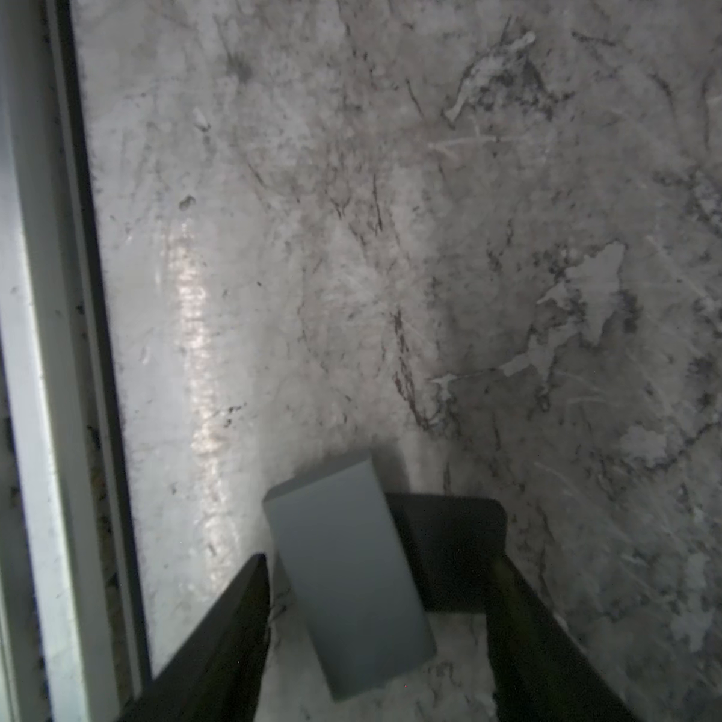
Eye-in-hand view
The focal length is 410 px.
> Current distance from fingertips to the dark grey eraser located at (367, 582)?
0.6 cm.
